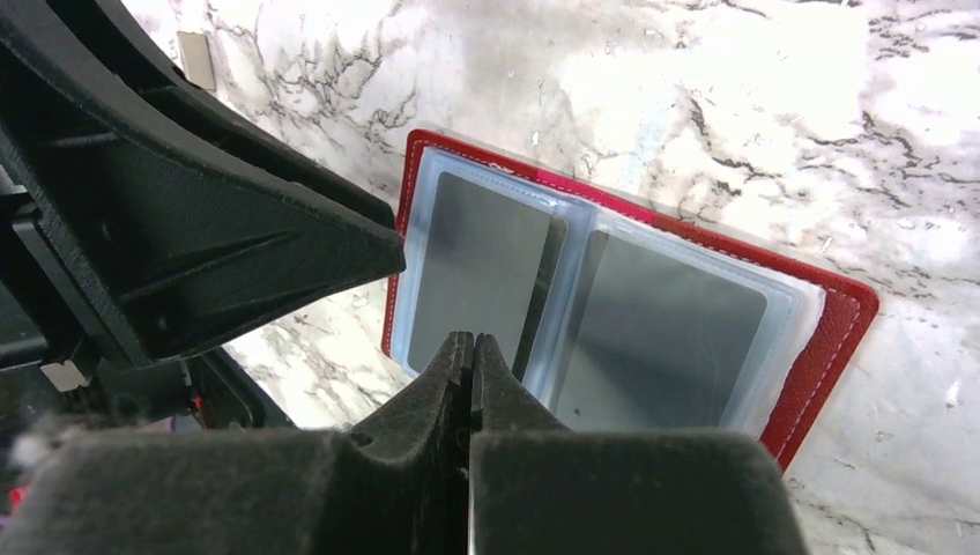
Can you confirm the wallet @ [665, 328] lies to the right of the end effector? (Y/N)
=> Y
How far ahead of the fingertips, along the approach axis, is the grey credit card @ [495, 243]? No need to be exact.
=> That'd be 4cm.
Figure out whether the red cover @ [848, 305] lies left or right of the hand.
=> Right!
